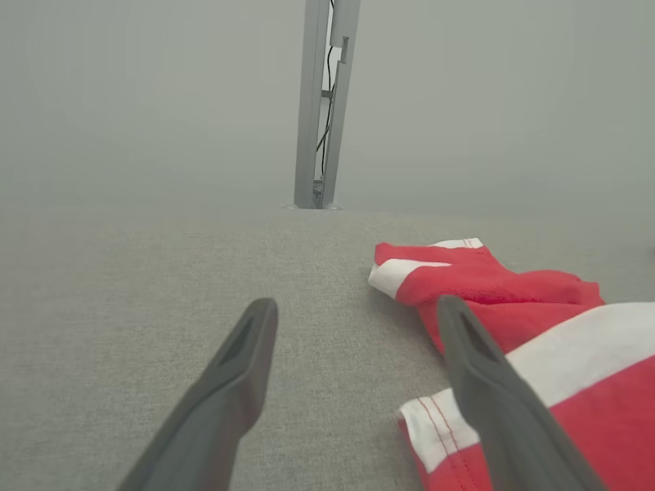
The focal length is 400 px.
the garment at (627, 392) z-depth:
0.156 m
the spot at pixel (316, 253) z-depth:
0.320 m
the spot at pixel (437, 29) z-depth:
0.606 m
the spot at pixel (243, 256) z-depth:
0.305 m
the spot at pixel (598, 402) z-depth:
0.156 m
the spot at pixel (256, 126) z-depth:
0.631 m
